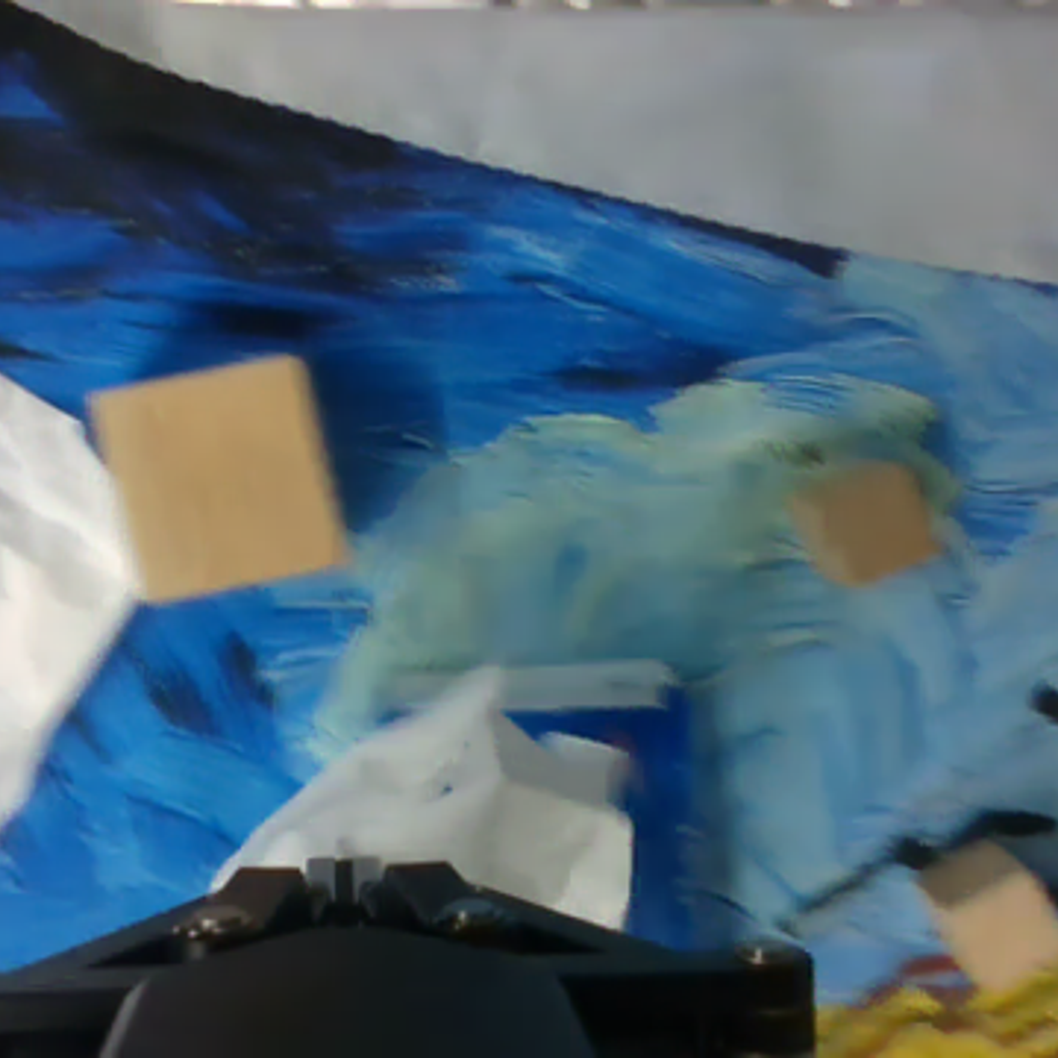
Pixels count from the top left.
The large wooden block at [865, 524] stays where it is. Does the wooden cube at [213, 442] need to be moved left or right to reach it?
right

Can you confirm whether the wooden cube at [213, 442] is narrower than 30 mm?
no

